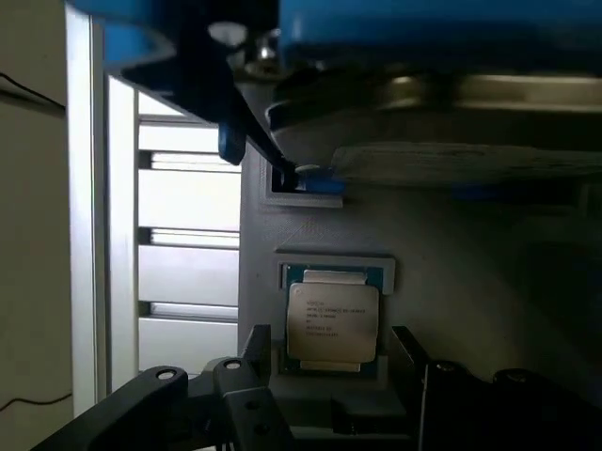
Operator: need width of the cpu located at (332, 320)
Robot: 4.2 cm
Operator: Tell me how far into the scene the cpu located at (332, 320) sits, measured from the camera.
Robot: 17.0 cm
